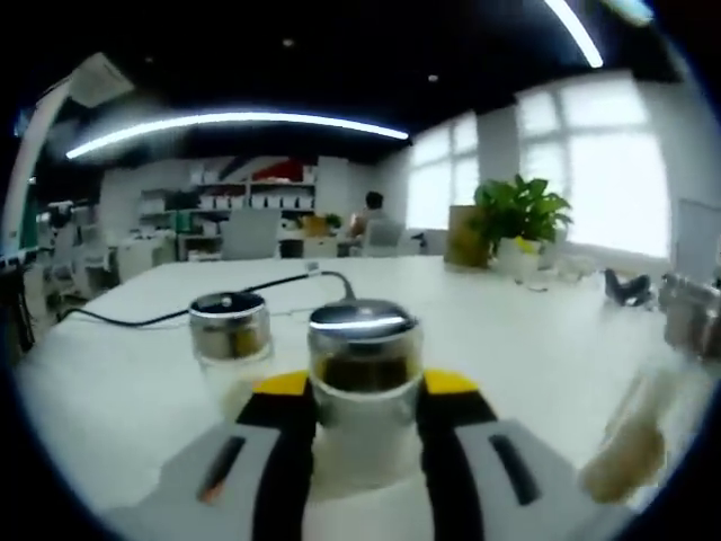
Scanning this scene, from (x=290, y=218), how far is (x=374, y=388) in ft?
16.57

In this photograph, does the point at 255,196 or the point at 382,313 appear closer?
the point at 382,313

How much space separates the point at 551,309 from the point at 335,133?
16.962 ft

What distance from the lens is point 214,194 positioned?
4008 millimetres

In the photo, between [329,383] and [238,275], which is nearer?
[329,383]

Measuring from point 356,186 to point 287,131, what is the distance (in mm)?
2038

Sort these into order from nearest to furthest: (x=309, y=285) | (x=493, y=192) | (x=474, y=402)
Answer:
(x=474, y=402) → (x=309, y=285) → (x=493, y=192)

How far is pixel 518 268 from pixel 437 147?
3451 millimetres

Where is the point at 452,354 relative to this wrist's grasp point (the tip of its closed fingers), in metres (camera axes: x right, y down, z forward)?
(0.095, 0.043, 0.106)

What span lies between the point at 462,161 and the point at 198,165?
5050 mm

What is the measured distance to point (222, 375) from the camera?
0.09 metres

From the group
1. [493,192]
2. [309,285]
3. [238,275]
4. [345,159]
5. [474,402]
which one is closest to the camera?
[474,402]

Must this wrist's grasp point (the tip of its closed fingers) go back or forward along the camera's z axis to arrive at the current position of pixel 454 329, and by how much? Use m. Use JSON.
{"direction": "forward", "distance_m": 0.171}

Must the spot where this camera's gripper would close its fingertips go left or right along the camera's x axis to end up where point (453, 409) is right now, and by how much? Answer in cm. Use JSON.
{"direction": "right", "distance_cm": 3.5}

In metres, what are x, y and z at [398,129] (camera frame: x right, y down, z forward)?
(0.572, -2.514, 3.714)

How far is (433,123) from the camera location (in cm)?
336.2

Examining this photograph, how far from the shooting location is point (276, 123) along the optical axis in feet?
12.18

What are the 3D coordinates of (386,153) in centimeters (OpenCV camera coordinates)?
(46.3, -259.9, 492.0)

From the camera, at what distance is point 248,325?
0.10 metres

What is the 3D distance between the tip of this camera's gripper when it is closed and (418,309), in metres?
0.27

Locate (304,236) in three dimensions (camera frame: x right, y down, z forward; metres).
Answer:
(-0.753, -0.383, 2.774)

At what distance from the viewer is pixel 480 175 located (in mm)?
2630

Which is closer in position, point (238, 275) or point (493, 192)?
point (238, 275)

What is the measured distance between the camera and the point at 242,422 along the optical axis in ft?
0.20

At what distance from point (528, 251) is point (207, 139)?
5.63 meters

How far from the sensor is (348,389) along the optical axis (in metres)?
0.07

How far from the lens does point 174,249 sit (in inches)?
110.98
